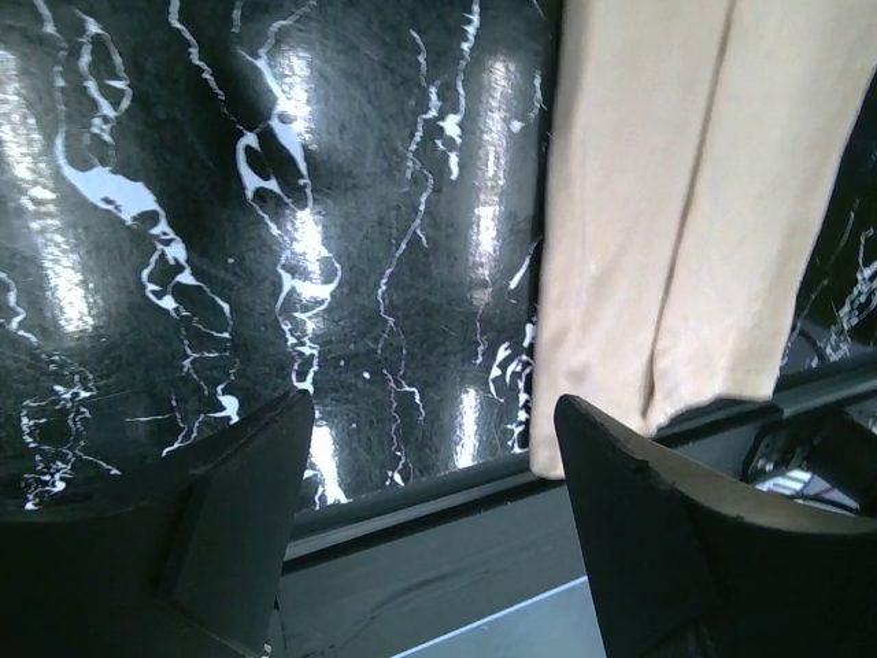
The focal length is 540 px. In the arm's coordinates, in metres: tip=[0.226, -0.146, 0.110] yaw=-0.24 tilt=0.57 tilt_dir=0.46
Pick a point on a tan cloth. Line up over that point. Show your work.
Tan cloth: pixel (705, 113)
Going straight down, the gripper lands at: (331, 274)
Error right in the image ≈ 0.197 m
Error up in the image ≈ 0.058 m
Image right, in the arm's axes = (cos(yaw), sin(yaw)) = (cos(-0.24), sin(-0.24)) = (0.971, -0.238)
Image up, in the arm's axes = (-sin(yaw), cos(yaw)) = (0.238, 0.971)
Move = error right · image right + error up · image up = 0.197 · (0.971, -0.238) + 0.058 · (0.238, 0.971) = (0.205, 0.009) m
New position = tip + move = (0.226, -0.146) + (0.205, 0.009) = (0.431, -0.137) m
Distance to move = √(0.205² + 0.009²) = 0.205 m
Already lined up (within 0.02 m)? 0.205 ≥ 0.02, so no
